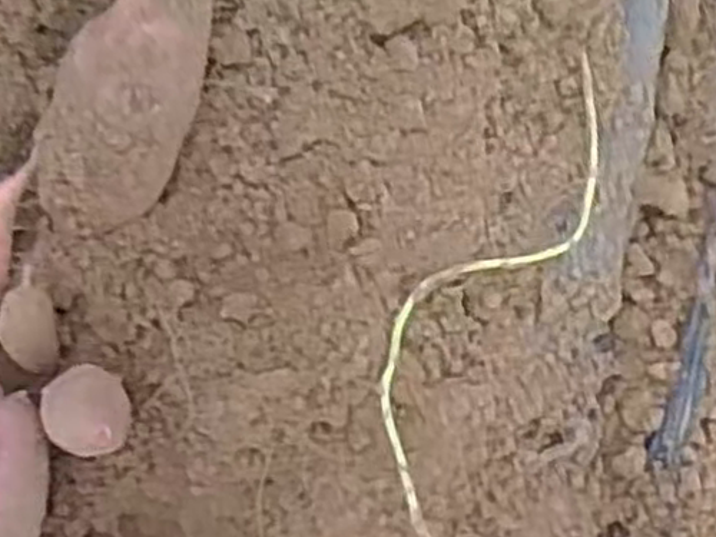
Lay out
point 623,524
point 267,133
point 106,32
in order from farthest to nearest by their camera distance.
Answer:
point 623,524 → point 267,133 → point 106,32

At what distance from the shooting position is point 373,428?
62.8 cm

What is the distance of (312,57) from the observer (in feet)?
2.062

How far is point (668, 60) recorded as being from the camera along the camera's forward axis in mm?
730

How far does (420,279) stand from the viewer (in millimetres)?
653

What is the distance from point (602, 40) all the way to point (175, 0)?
295mm

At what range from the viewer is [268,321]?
65.4 centimetres

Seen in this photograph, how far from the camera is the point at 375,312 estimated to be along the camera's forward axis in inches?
24.85

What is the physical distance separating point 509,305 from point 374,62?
177mm

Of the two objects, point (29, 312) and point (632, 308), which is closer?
point (29, 312)

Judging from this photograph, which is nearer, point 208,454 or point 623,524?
point 208,454

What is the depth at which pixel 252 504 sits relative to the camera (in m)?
0.635

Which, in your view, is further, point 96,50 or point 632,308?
point 632,308

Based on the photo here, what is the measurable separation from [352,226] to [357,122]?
0.213 feet

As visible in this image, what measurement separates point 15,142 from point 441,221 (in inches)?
10.89

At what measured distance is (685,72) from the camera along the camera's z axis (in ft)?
2.404

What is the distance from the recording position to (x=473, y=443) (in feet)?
2.087

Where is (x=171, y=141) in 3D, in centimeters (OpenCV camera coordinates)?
(-11.1, -7.6, 61.4)

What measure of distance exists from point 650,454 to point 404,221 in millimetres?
239

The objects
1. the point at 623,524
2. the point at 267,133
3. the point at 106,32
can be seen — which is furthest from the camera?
the point at 623,524

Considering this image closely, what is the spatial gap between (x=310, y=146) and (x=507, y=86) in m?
0.136

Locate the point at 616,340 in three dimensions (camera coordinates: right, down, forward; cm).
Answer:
(18.1, 5.0, 72.4)

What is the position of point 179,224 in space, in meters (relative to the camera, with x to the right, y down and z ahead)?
(-0.115, -0.028, 0.662)
